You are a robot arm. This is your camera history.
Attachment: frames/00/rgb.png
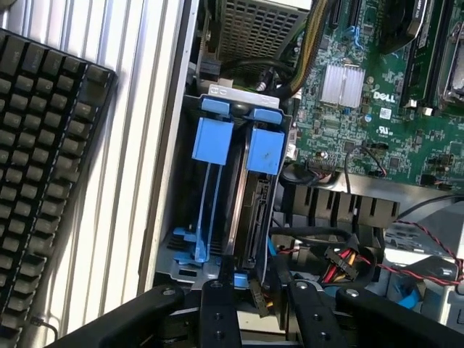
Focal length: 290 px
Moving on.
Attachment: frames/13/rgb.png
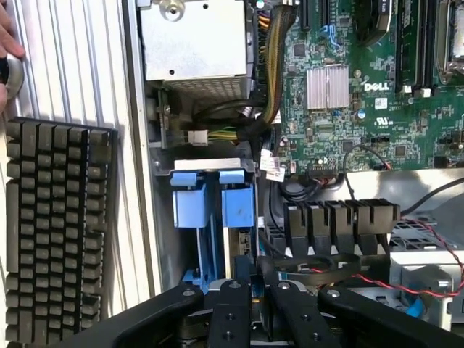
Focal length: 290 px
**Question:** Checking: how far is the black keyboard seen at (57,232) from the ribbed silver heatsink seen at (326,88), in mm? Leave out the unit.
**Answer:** 354

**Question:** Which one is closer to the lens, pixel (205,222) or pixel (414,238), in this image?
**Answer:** pixel (205,222)

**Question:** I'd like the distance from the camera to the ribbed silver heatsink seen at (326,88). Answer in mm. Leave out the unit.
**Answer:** 305

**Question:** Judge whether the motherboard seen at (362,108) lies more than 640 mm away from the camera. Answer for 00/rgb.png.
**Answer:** no

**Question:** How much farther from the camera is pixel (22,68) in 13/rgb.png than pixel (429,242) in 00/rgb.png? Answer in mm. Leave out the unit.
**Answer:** 61

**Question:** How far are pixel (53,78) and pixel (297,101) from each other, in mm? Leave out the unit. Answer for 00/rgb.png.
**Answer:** 244

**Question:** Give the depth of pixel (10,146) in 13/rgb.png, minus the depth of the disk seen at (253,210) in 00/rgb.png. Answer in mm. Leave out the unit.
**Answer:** 142

